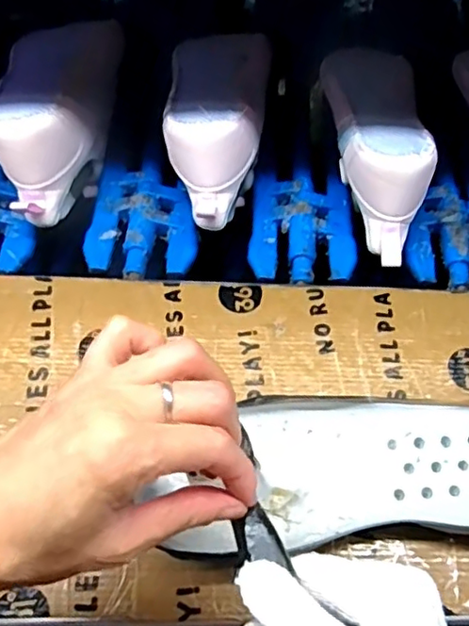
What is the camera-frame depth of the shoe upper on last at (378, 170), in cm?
54.7
